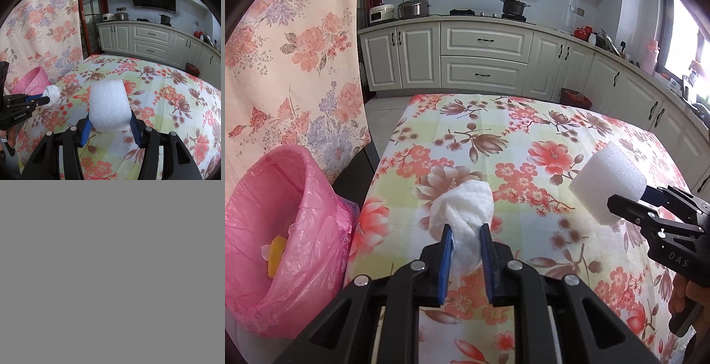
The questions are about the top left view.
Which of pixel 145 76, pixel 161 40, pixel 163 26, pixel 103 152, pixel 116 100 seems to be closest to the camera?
pixel 116 100

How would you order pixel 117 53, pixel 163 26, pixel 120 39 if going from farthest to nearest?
1. pixel 117 53
2. pixel 120 39
3. pixel 163 26

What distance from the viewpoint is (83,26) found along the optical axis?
135.3 centimetres

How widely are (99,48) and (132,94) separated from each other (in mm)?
2131

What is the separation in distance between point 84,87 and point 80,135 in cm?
20.2

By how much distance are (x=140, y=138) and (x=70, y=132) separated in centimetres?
6.5

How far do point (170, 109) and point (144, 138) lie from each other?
0.155 m

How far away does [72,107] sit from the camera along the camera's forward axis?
208 mm

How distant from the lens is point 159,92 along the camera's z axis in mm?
208

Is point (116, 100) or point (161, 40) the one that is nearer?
point (116, 100)

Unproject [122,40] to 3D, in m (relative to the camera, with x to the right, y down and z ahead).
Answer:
(0.220, -1.012, 1.460)

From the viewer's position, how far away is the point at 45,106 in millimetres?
162

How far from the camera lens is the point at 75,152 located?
0.153 ft

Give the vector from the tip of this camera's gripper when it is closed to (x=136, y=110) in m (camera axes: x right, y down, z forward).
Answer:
(0.057, 0.006, 0.055)

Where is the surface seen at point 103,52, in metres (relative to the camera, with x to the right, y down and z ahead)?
(-0.188, -0.963, 1.986)

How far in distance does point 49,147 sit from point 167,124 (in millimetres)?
201

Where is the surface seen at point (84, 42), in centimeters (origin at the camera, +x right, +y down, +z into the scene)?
(-61.0, -109.7, 163.9)

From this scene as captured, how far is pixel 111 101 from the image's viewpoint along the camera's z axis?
4.15 inches

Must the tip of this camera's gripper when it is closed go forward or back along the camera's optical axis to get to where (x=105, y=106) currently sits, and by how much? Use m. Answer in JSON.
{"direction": "back", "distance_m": 0.027}

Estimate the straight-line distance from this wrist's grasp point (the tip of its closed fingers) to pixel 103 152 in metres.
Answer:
0.077

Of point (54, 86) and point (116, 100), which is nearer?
point (116, 100)

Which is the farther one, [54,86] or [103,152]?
[54,86]

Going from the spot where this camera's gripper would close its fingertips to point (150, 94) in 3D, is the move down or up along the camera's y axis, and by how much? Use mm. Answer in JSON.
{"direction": "up", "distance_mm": 29}

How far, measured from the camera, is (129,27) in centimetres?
118.6

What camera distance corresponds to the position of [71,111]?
0.200m

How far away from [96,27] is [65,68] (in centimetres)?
178.4

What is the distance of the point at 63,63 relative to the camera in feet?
1.714
